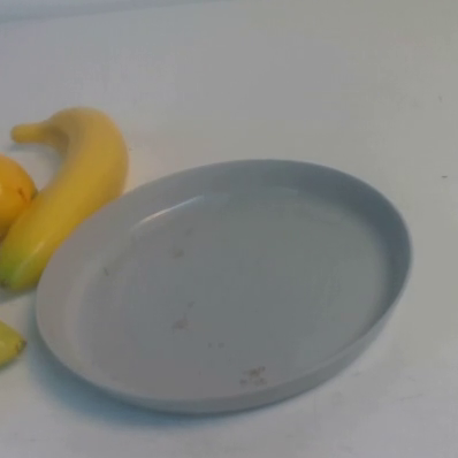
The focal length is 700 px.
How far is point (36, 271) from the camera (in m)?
0.38
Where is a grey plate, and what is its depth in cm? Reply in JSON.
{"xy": [223, 290], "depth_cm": 36.0}
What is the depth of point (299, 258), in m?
0.37
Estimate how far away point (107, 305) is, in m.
0.36
